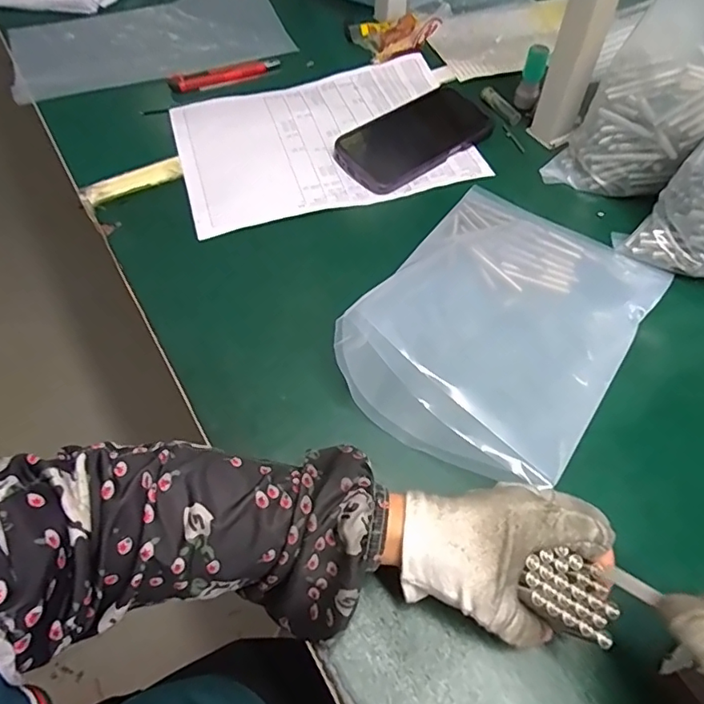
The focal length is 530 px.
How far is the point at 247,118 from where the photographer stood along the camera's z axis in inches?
23.11

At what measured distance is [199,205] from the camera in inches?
20.18

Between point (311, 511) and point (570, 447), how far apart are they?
16.8 cm

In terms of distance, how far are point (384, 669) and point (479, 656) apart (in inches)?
2.12

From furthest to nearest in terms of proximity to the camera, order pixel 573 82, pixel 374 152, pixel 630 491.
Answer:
pixel 374 152 > pixel 573 82 > pixel 630 491

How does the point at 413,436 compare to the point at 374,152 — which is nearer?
the point at 413,436

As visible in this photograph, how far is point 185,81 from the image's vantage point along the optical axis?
0.631 meters

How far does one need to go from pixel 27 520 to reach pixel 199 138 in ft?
1.475

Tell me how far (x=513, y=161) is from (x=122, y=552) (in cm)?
50.0

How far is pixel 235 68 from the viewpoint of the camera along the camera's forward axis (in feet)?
2.130

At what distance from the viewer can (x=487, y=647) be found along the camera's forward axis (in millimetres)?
300

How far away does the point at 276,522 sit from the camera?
0.277 meters

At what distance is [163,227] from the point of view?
49.3 cm

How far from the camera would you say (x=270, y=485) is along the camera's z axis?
0.932 ft

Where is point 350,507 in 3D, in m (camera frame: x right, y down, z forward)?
(-0.001, 0.081, 0.275)

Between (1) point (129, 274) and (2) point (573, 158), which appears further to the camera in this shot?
(2) point (573, 158)

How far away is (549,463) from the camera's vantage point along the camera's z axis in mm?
320

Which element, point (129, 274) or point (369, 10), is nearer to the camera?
point (129, 274)

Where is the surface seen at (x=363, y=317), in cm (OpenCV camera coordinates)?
(0.7, -2.2, 34.1)

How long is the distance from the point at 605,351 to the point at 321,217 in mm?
271

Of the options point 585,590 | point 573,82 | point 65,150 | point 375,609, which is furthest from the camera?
point 65,150

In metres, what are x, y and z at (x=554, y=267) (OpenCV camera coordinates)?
(0.171, -0.071, 0.452)

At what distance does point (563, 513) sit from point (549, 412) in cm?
8.0
